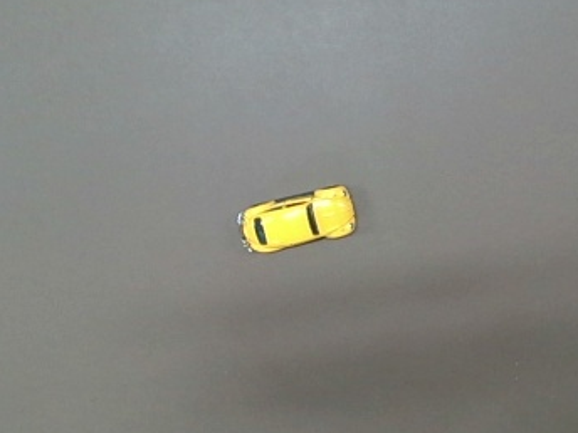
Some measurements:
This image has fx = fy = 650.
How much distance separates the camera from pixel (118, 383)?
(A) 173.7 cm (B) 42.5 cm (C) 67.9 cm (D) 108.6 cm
(C)
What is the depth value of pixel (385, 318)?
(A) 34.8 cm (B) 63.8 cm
(B)
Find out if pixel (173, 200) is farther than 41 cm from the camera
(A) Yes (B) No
(A)
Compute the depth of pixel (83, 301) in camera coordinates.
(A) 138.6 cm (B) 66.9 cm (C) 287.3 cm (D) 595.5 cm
(B)
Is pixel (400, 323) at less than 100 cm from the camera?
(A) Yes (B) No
(A)
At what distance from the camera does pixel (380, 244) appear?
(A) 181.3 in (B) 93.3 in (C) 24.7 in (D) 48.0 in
(C)
